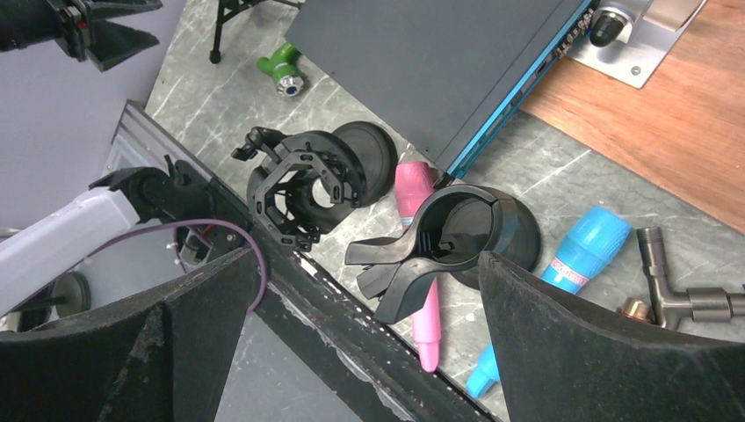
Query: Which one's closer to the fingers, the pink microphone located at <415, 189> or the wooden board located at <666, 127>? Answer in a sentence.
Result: It's the pink microphone.
